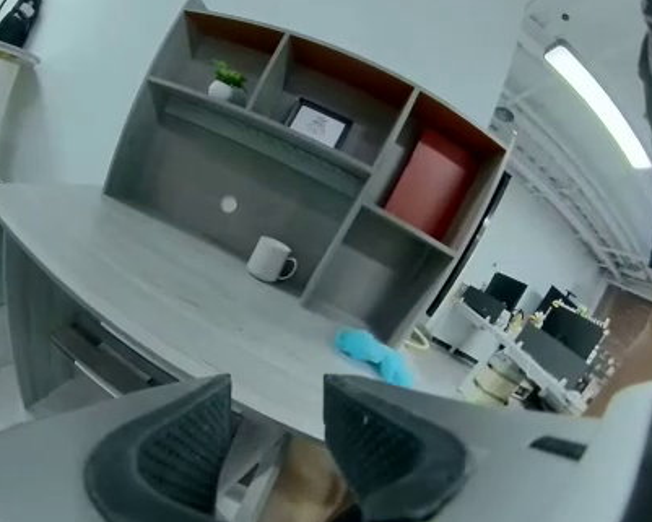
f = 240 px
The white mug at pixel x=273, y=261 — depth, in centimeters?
roughly 57.2 cm
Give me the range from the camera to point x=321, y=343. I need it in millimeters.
roughly 460 mm
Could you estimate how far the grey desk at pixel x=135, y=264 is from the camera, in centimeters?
roughly 34.4 cm
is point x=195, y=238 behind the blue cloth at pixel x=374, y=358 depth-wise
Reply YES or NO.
YES
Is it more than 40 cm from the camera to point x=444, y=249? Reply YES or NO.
YES
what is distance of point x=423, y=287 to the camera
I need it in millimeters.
roughly 610 mm
